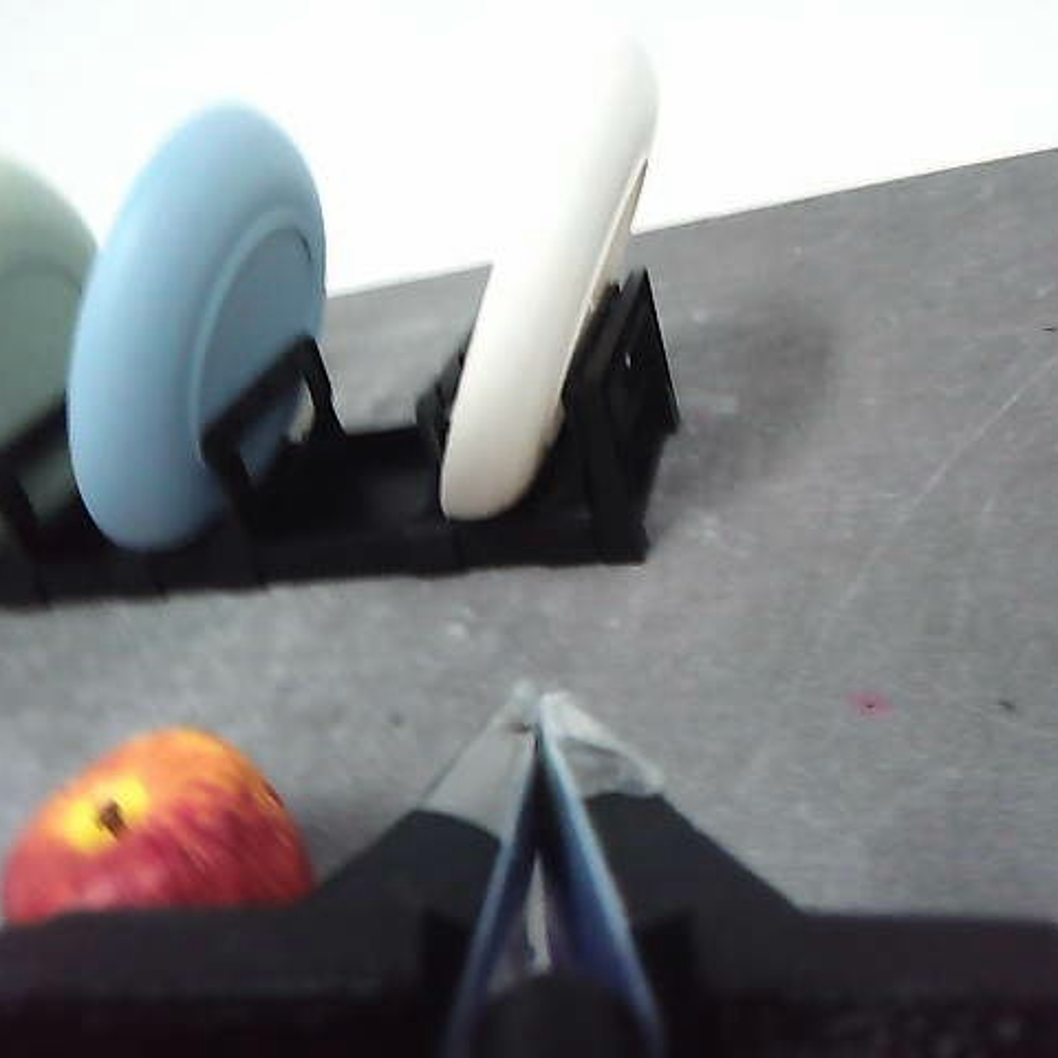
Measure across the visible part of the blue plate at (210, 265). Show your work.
Real span: about 17.0 cm
Edge pixels: (94, 521), (286, 139)
Span in pixels = sqrt((286 - 94)^2 + (521 - 139)^2) = 428 px
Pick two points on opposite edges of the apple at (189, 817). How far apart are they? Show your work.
Real span: about 6.6 cm
Edge pixels: (24, 831), (285, 810)
Span in pixels = sqrt((285 - 24)^2 + (831 - 810)^2) = 262 px
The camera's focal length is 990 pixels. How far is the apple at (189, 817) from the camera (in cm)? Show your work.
Distance = focal length * real span / span in pixels = 990 * 6.6 / 262 = 24.9 cm
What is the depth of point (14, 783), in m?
0.379
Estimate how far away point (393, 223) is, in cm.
80.1
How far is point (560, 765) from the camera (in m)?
0.106
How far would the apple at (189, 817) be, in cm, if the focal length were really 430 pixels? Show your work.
Distance = focal length * real span / span in pixels = 430 * 6.6 / 262 = 10.8 cm
